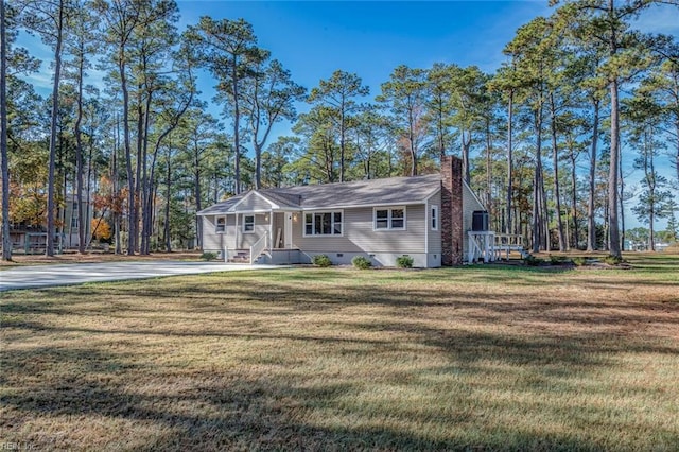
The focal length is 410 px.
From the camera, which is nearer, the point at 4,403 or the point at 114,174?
the point at 4,403

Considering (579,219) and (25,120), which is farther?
(579,219)

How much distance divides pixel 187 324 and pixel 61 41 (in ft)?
73.9

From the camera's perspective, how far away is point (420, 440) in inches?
109

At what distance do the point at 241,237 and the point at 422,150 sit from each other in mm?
21134

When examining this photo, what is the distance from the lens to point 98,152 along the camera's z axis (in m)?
41.5

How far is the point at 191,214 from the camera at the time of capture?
51.1m

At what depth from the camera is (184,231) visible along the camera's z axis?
50.6 m

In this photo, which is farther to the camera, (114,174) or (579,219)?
(579,219)

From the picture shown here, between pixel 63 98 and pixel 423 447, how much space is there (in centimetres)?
3481

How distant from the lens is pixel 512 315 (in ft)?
23.0

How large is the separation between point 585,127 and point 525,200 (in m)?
10.2

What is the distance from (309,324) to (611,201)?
17.7 metres

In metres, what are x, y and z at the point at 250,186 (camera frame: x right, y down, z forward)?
(-9.98, -4.48, 46.47)

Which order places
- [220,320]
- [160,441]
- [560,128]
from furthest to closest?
[560,128] → [220,320] → [160,441]

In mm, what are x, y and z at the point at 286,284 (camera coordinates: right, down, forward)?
(-1350, 1514, 10609)

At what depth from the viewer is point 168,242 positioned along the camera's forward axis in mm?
40125

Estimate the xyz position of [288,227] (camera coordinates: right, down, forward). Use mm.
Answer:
(-2597, 80, 20828)

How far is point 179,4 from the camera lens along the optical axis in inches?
967

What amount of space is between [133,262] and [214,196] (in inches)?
1323

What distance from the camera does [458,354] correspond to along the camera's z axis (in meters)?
4.73

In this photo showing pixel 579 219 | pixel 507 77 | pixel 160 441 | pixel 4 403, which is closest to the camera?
pixel 160 441

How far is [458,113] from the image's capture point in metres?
32.5
